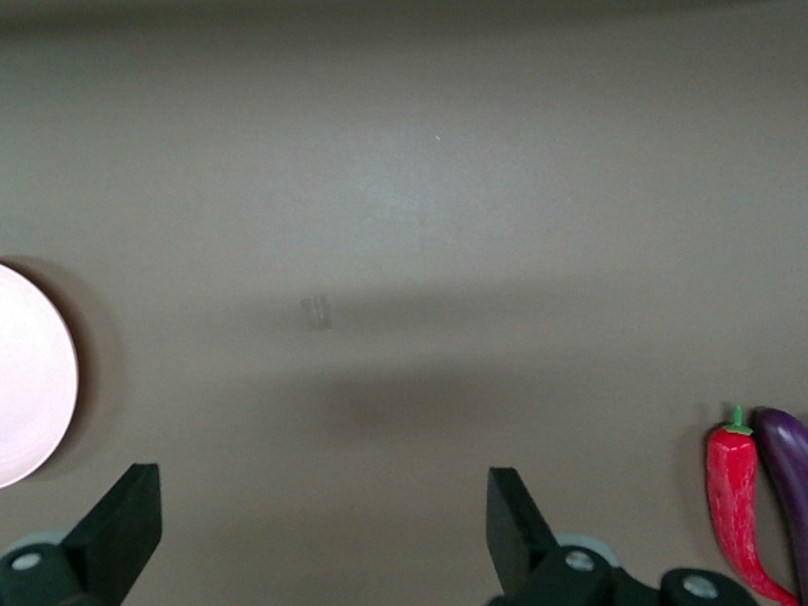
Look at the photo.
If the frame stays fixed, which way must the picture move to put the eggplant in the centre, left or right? left
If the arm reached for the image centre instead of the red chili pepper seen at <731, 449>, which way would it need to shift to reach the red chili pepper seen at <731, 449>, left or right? right
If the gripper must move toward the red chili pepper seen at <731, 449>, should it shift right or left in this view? right
